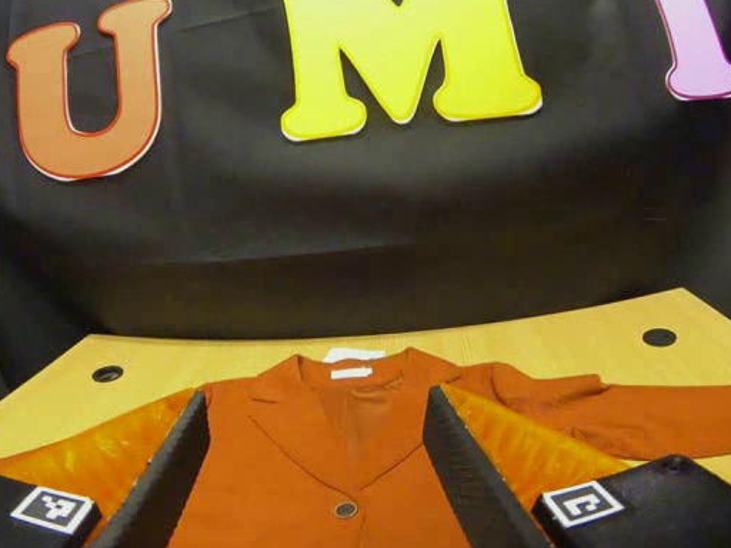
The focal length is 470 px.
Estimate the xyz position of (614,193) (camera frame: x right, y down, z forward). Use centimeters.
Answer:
(36.1, -11.7, 57.9)

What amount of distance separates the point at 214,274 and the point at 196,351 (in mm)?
167

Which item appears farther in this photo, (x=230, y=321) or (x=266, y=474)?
(x=230, y=321)

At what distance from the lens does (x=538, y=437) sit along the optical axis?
4.49 inches

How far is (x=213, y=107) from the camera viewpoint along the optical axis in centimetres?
54.1

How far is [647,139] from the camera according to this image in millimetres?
532

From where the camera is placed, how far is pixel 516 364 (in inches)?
22.41

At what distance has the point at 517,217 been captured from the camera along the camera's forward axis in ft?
1.94

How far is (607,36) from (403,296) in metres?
0.51

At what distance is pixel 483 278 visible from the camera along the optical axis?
2.119ft

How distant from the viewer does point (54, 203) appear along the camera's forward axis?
578 millimetres

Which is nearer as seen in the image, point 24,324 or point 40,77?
point 40,77

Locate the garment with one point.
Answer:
(324, 541)

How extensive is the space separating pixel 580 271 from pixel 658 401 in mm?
303

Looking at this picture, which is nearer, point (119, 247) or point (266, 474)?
point (266, 474)

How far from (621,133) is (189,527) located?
2.375 ft

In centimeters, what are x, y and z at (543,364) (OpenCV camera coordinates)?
(23.0, 13.9, 55.4)

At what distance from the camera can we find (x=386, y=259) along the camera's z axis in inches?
24.34

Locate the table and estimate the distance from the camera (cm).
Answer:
(553, 348), 58.6 cm
